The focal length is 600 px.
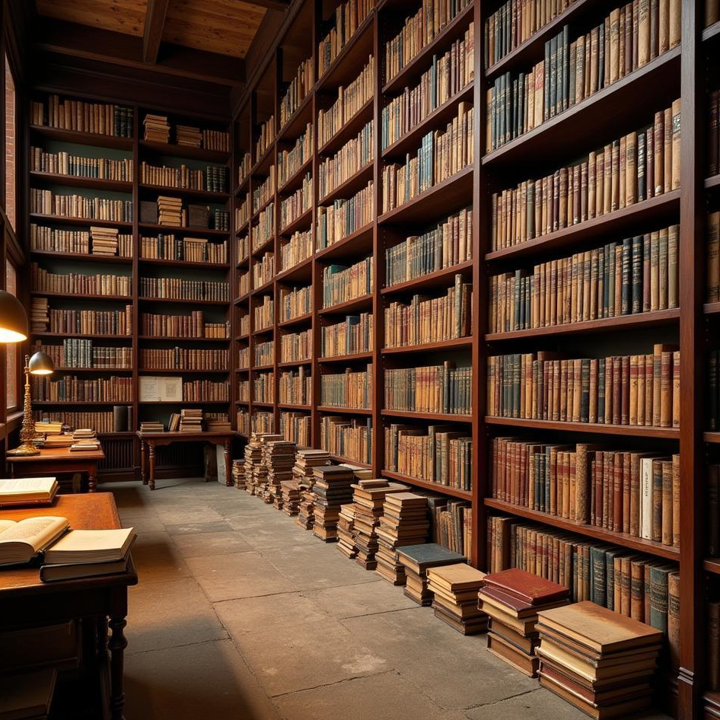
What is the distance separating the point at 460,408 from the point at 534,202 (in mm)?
1051

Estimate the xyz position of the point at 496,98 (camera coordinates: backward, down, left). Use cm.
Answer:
(-281, -123, -64)

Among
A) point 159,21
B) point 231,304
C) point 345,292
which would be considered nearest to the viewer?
point 345,292

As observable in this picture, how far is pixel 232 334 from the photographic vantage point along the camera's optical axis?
7480 millimetres

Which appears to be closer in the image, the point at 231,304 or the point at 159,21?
the point at 159,21

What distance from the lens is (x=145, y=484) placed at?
668 cm

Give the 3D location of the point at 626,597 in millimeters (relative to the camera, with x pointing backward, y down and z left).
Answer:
(-2083, 833, -932)

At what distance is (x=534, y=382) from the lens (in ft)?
8.39

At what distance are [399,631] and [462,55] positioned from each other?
2.79 meters

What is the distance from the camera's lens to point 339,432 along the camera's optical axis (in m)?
4.47

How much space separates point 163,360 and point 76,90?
314 cm

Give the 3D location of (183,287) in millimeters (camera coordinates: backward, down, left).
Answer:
(-7288, -884, 2152)

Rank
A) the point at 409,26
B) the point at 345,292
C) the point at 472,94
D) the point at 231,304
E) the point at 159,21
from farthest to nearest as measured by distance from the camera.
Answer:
the point at 231,304
the point at 159,21
the point at 345,292
the point at 409,26
the point at 472,94

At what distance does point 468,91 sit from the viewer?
9.85 feet

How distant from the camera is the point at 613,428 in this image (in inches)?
83.7

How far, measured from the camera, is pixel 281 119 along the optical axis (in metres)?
5.88

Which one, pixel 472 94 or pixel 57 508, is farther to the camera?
pixel 472 94

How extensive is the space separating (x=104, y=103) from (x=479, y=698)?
7.22 meters

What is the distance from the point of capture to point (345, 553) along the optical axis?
3696 millimetres

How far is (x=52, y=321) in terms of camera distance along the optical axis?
6.65 metres

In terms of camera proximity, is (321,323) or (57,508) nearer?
(57,508)

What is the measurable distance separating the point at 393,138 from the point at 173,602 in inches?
115

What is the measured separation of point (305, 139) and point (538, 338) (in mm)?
3326
